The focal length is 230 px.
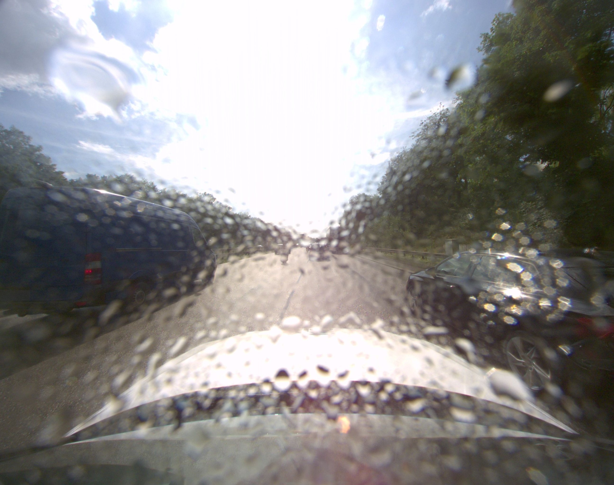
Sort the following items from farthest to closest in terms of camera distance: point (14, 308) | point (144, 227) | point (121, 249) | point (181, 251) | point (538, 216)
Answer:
point (538, 216), point (181, 251), point (144, 227), point (121, 249), point (14, 308)

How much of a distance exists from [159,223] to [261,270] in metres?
7.51

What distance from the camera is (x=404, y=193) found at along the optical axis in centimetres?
3394

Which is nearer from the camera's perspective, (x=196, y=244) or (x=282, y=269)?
(x=196, y=244)

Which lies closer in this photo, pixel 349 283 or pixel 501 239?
pixel 349 283

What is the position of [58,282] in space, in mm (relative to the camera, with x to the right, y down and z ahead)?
(-4052, 657, 3676)

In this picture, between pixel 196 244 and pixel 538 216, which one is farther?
pixel 538 216

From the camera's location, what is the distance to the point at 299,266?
15419 millimetres

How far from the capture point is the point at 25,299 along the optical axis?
3610mm

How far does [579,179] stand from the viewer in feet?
36.4

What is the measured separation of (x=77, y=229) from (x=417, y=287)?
633cm

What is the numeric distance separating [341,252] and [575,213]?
24912 millimetres

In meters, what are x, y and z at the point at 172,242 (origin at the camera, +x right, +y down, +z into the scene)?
(-3.91, 0.04, 6.48)

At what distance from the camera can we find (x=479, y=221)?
18600mm

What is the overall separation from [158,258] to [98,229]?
1684mm

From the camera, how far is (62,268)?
3728 mm

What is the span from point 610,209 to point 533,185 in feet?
25.8

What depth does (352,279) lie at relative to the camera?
31.2 feet

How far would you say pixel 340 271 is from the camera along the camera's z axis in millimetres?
11985

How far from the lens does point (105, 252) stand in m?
4.37

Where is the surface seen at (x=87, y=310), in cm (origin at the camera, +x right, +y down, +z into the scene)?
(-398, 122, 408)

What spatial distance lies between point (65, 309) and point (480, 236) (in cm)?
2185

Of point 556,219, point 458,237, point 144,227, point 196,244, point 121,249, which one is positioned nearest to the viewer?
point 121,249
